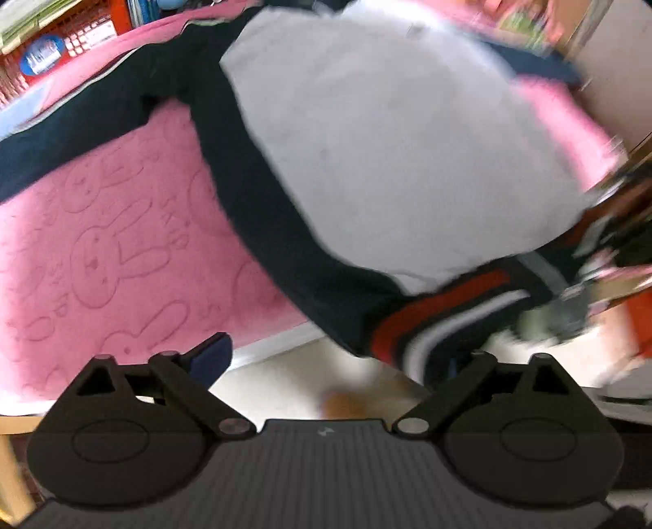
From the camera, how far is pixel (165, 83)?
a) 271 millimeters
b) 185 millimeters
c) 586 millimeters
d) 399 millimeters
a) 271 millimeters
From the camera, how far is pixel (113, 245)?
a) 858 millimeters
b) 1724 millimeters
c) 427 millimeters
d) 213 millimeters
d) 213 millimeters
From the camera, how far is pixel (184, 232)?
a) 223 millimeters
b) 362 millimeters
a) 223 millimeters
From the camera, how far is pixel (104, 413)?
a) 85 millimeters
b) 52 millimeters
b) 52 millimeters
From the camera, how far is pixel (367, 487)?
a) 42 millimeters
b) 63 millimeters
a) 42 millimeters
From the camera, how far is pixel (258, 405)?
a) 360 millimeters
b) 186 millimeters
b) 186 millimeters
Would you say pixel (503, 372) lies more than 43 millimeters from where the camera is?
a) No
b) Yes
b) Yes
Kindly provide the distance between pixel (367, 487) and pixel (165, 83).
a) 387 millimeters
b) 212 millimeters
a) 387 millimeters
